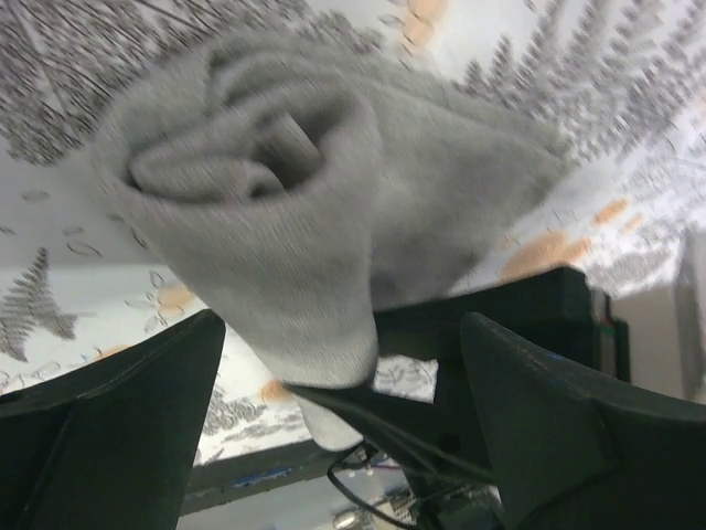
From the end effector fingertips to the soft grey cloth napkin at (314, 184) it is 5.5 cm.
